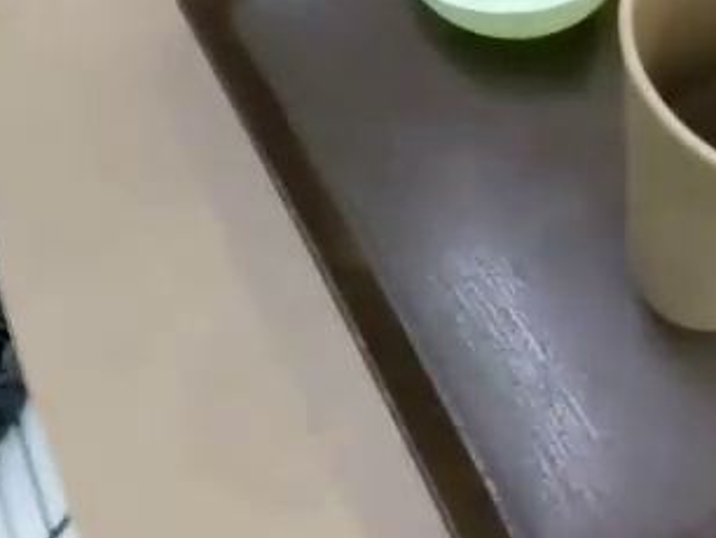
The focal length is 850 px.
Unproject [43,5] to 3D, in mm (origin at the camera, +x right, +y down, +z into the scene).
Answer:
(-191, -168, 487)

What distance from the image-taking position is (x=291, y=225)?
1.286ft

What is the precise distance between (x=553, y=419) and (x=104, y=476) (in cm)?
20.3

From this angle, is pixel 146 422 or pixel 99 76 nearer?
pixel 146 422

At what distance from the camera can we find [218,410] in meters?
0.37

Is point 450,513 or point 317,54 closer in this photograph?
point 450,513

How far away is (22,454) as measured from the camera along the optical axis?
0.54 metres

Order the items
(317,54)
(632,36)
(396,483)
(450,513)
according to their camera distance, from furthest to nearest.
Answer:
(317,54), (396,483), (450,513), (632,36)

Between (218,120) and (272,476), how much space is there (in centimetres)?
18.1

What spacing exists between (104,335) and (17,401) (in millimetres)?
202

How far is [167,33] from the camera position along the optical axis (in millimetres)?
451

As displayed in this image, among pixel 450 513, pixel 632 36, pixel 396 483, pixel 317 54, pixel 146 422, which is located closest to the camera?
pixel 632 36

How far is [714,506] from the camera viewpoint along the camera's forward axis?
0.30m

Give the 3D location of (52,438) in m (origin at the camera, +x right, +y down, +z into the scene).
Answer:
(-0.146, 0.080, 0.383)

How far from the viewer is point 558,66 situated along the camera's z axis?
1.261 feet

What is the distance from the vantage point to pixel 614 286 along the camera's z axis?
1.125ft

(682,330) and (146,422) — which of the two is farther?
(146,422)

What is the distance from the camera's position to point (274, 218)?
395mm

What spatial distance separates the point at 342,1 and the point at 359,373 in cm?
19.5

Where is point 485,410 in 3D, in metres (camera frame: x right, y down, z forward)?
(0.052, 0.056, 0.337)

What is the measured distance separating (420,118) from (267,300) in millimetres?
110

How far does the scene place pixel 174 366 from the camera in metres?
0.38

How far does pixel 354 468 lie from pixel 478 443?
53mm
